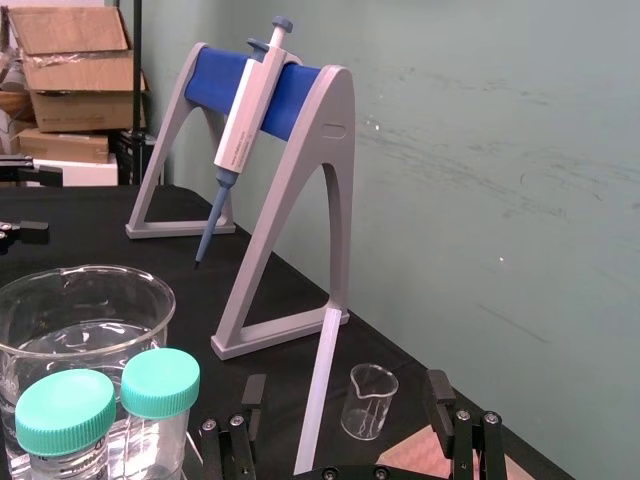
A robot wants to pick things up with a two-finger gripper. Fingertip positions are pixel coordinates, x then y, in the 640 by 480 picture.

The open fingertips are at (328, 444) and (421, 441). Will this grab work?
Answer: No

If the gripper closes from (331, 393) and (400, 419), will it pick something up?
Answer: Yes

